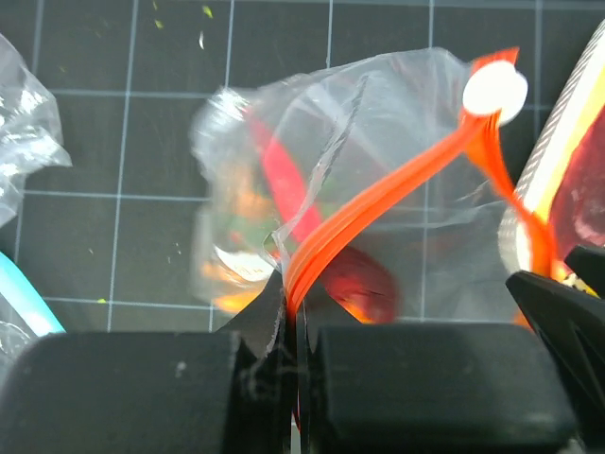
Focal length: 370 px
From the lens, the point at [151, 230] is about 37.5 cm away.
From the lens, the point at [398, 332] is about 3.5 cm away.
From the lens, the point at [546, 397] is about 3.1 cm away.
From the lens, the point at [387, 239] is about 36.9 cm away.
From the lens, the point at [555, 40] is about 37.6 cm away.
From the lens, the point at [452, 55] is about 37.7 cm away.
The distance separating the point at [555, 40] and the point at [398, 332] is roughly 46.8 cm.
